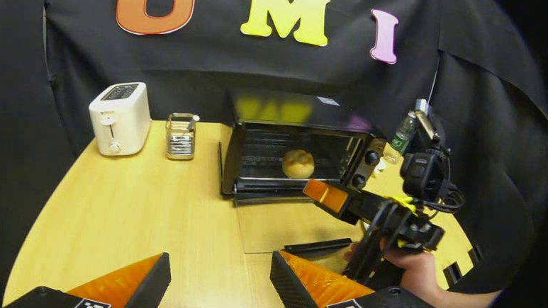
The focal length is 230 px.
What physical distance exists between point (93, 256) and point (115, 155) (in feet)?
1.126

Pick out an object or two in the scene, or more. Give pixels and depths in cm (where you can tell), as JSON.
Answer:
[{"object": "small glass jar", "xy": [181, 136]}, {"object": "desk", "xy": [143, 213], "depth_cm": 38.0}]

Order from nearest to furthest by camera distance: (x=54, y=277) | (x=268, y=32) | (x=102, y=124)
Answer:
(x=54, y=277)
(x=102, y=124)
(x=268, y=32)

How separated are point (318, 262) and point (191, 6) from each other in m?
0.924

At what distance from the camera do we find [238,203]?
18.62 inches

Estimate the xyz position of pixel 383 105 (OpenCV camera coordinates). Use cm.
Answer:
(57.8, -27.8, 105.2)

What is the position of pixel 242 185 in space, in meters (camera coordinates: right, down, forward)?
(-0.065, 0.077, 0.473)

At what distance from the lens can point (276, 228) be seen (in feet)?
1.431

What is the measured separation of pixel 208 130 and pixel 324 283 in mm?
684

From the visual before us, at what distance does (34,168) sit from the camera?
1.538ft

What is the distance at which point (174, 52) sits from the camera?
67.2 centimetres

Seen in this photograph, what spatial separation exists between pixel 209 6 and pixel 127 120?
552mm

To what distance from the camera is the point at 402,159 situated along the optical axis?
84.1cm

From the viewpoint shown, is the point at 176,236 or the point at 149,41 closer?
the point at 176,236

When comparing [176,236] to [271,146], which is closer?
[176,236]

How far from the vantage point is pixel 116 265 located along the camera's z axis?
26.3 centimetres

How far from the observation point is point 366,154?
1.583ft

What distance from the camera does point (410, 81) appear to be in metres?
1.001
